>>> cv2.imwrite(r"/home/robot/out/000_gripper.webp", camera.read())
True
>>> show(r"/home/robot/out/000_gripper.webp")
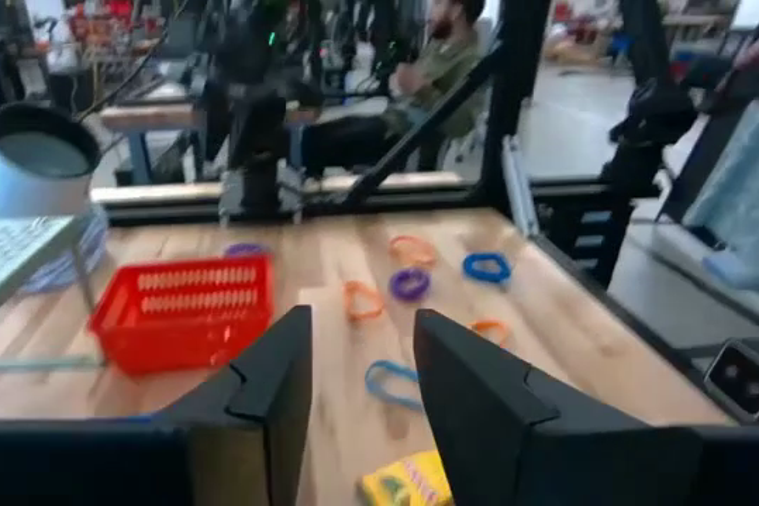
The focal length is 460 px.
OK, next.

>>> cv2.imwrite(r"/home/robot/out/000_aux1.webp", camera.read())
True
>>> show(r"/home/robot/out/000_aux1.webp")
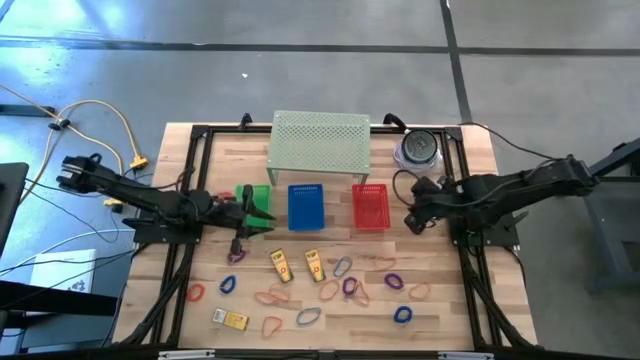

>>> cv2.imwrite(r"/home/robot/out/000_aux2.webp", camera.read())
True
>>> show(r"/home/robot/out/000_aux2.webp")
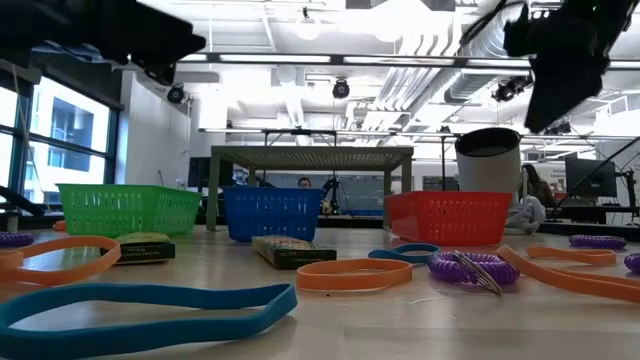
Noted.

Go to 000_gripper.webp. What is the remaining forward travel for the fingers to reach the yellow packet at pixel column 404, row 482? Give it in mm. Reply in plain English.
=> Ignoring sideways offset, the yellow packet at pixel column 404, row 482 is ahead of the fingertips along the tool axis by 124 millimetres.
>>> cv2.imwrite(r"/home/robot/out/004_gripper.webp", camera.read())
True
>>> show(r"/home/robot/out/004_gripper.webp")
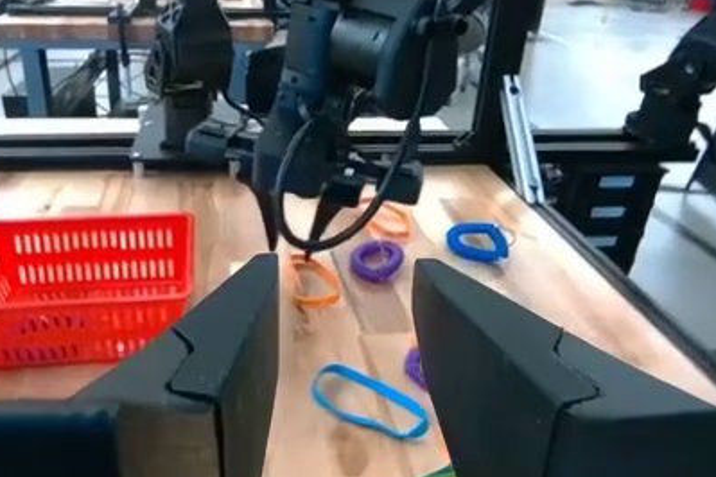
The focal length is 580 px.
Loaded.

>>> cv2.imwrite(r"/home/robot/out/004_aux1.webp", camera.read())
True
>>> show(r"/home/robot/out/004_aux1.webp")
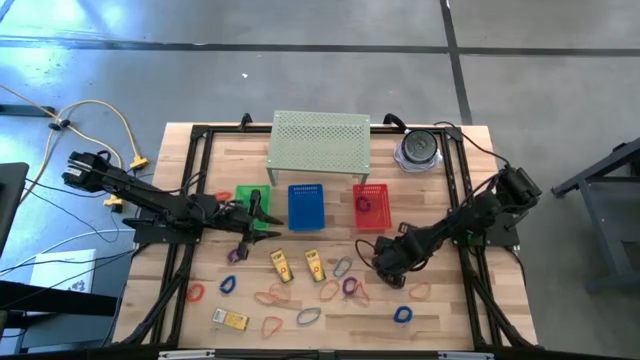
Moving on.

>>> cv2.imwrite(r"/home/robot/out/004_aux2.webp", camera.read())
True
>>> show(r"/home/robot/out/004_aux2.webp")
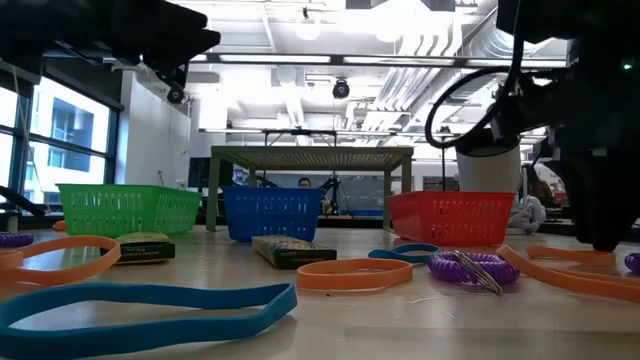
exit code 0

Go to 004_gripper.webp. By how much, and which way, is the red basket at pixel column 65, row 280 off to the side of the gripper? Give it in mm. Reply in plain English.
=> The left/right displacement of the red basket at pixel column 65, row 280 relative to the tool tip is 190 millimetres to the left.
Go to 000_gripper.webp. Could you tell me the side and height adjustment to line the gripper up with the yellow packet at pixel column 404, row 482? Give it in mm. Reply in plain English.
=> For the TCP to aim directly at the yellow packet at pixel column 404, row 482, the required in-plane correction is 41 millimetres to the right and 177 millimetres down.
